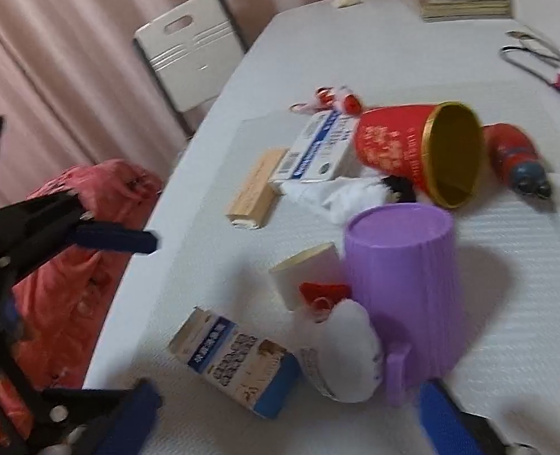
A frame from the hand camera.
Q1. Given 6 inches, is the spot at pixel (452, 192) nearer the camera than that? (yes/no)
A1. No

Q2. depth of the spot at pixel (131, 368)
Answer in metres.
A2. About 0.232 metres.

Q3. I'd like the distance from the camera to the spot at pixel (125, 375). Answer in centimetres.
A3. It's 23.0 centimetres away.

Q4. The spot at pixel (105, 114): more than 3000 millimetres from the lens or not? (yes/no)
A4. No

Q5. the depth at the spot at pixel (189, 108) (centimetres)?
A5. About 122.9 centimetres.

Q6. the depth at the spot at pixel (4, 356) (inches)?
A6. About 4.4 inches from the camera.

